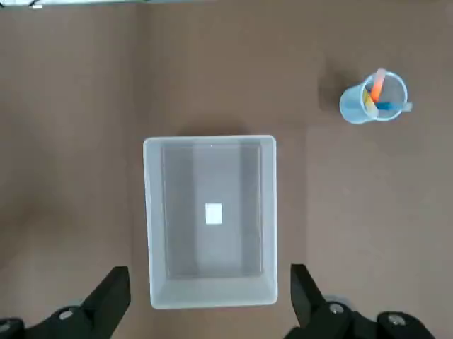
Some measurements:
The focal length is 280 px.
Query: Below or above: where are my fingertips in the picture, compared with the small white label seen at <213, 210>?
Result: Below
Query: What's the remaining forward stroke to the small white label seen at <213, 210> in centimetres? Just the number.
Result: 43.7
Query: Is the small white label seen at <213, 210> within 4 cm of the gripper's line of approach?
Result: No
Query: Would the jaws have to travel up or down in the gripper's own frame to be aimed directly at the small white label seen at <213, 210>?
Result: down
